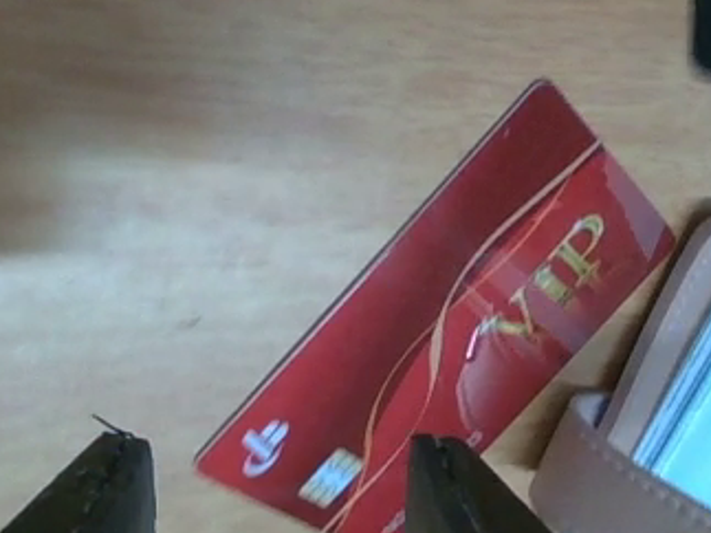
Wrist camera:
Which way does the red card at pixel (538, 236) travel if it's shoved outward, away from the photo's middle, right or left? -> right
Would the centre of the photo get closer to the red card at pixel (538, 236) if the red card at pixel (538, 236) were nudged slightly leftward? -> yes
